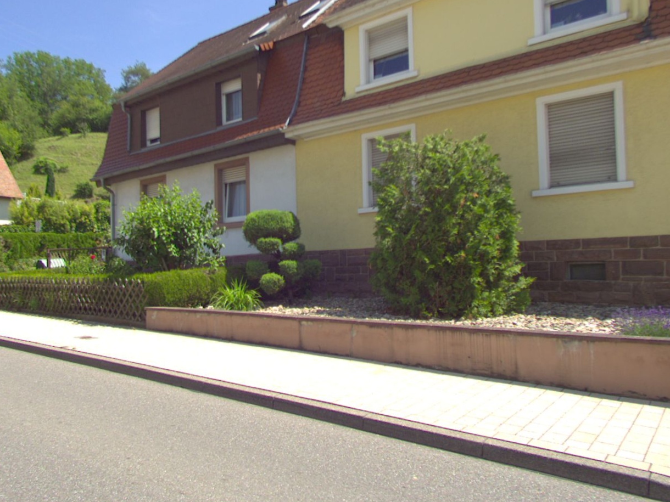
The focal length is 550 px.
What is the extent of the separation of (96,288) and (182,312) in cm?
275

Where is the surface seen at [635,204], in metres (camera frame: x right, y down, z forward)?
(4.65, -0.71, 9.26)

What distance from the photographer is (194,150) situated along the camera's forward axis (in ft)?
48.5

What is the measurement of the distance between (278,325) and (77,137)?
76.8 meters

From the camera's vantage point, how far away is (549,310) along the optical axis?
9.01m

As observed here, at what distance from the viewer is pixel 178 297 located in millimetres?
9929

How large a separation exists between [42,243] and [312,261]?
2483cm

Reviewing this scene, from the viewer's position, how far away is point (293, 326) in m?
7.68

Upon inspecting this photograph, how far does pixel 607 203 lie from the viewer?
9450 millimetres

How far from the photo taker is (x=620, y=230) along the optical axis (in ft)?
30.7

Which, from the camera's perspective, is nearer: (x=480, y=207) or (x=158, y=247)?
(x=480, y=207)

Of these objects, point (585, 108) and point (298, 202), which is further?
point (298, 202)

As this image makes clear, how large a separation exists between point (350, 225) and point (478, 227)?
13.9ft

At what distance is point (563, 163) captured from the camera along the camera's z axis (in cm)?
1001

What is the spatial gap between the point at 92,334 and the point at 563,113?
8963 millimetres

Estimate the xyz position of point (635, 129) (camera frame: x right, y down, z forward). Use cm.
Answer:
(468, -186, 929)

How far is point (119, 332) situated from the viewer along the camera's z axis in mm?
9407

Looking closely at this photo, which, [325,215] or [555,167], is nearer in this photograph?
[555,167]

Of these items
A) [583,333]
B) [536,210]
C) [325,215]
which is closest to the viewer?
[583,333]

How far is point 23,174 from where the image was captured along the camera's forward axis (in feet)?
205

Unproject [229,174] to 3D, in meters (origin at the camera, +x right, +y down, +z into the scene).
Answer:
(-2.91, -2.05, 14.80)

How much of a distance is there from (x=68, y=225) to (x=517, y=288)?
39.2 m

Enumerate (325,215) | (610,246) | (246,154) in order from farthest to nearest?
(246,154)
(325,215)
(610,246)
